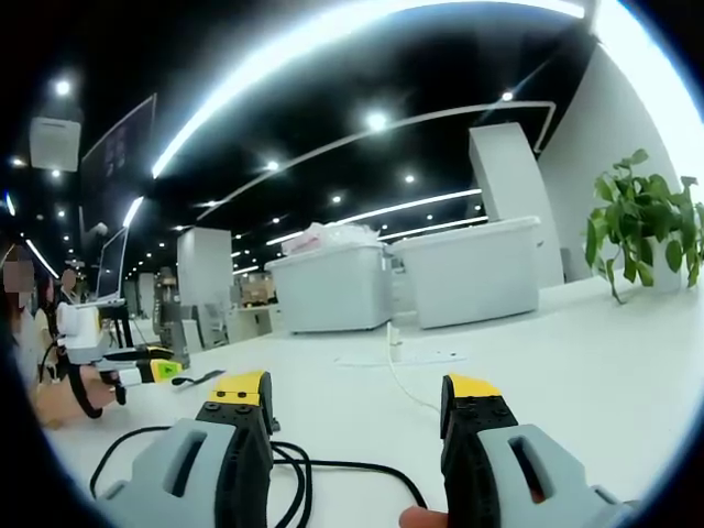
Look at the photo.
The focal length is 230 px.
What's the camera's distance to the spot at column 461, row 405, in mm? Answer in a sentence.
The spot at column 461, row 405 sits about 72 mm away.
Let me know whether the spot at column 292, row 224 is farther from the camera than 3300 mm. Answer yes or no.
Yes.
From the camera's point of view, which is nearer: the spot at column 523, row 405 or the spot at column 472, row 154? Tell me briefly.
The spot at column 523, row 405, I think.
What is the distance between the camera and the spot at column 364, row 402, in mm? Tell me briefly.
Roughly 258 mm from the viewpoint.
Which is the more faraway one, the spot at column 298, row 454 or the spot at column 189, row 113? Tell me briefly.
Looks like the spot at column 189, row 113.
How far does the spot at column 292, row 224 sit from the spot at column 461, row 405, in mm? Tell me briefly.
About 5573 mm, straight-line.
